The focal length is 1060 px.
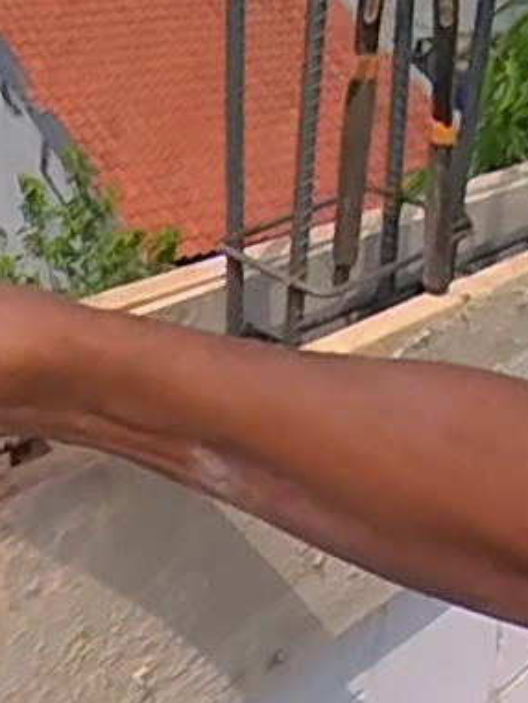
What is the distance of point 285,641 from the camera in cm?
51.4

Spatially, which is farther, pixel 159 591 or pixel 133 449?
pixel 159 591

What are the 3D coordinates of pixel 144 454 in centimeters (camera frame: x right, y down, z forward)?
(-3.7, 3.2, 32.5)

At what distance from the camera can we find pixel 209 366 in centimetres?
31.0

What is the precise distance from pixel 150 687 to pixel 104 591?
0.065 meters

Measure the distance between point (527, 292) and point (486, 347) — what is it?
0.044 meters

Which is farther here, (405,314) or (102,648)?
(405,314)

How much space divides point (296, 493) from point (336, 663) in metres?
0.296

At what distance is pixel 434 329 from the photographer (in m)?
0.516

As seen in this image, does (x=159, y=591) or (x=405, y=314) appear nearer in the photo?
(x=159, y=591)

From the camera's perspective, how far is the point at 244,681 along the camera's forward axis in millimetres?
504

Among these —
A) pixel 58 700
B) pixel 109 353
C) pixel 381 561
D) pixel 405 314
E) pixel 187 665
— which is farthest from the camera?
pixel 405 314

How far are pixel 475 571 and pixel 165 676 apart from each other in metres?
0.175

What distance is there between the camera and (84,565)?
39.1cm

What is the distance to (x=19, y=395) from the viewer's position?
0.304 metres

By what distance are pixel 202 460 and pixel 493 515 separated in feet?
0.292

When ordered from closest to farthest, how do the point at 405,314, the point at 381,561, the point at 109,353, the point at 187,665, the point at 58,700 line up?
the point at 109,353 < the point at 381,561 < the point at 58,700 < the point at 187,665 < the point at 405,314

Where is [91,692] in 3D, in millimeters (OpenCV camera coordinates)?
(-69, 136, 417)

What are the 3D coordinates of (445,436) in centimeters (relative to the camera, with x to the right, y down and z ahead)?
(5.3, 2.5, 31.1)

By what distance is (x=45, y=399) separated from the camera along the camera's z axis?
1.011 feet

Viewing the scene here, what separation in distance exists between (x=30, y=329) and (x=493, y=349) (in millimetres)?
322

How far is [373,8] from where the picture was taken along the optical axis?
18.28 inches

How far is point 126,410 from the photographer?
0.315 m
